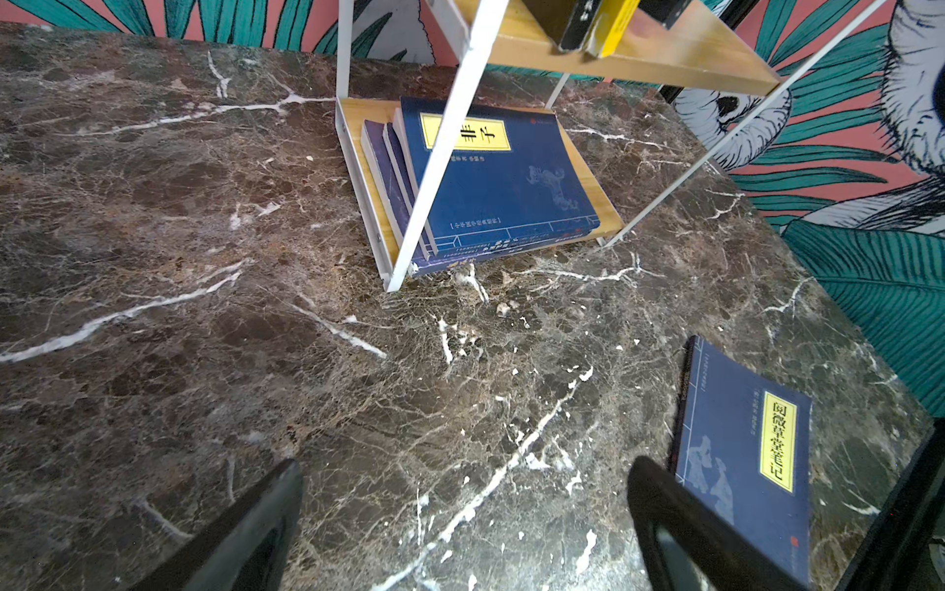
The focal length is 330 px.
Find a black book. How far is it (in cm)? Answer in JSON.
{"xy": [569, 25], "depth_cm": 14.4}
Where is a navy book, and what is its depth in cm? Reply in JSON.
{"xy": [740, 458], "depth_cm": 32.8}
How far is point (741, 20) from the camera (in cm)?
65.4
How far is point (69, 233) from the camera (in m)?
0.241
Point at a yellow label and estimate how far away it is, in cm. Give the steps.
Pixel: (779, 421)
Edge pixels: (776, 483), (780, 398)
Size in pixels = sqrt((780 - 776)^2 + (483 - 398)^2) = 85 px
True size ≈ 8.9 cm
Distance = focal length * true size / size in pixels = 330 * 8.9 / 85 = 34.6 cm
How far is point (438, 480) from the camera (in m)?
0.244
